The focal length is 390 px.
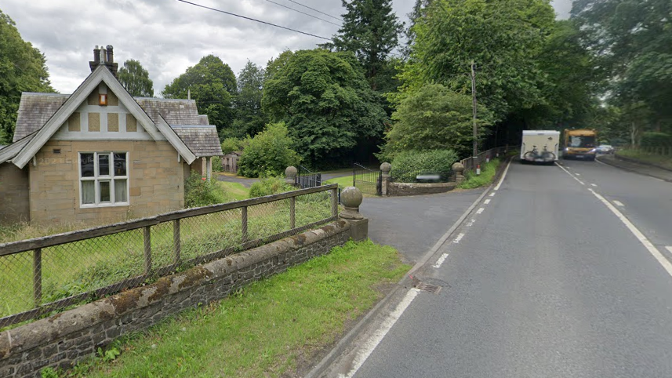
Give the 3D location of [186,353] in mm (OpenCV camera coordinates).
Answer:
(-1377, 1540, 3915)

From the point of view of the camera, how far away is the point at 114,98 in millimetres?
14264

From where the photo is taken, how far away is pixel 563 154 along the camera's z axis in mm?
43181

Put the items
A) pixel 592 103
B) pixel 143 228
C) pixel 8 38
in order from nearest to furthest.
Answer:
pixel 143 228
pixel 8 38
pixel 592 103

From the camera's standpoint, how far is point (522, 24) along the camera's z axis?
29.8m

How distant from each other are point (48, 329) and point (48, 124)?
11.8m

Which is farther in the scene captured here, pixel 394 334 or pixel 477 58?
pixel 477 58

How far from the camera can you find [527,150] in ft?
99.3

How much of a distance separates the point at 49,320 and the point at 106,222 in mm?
11897

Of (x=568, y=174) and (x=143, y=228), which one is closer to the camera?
(x=143, y=228)

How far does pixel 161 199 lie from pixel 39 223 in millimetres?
3424

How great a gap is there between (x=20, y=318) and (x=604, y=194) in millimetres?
16343

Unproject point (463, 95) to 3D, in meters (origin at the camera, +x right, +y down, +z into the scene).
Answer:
(7.68, -5.63, 22.47)

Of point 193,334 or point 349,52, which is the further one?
point 349,52

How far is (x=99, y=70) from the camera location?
13.7m

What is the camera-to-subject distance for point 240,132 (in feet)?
172

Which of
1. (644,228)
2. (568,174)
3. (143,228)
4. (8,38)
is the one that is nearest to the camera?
(143,228)

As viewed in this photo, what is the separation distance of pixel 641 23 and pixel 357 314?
101 feet

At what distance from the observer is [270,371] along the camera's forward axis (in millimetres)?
3620

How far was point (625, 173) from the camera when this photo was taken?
22296 millimetres

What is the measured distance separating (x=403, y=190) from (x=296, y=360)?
14.2 meters

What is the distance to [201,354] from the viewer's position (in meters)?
3.88

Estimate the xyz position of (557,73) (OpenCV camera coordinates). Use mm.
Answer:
(20543, -10687, 33591)
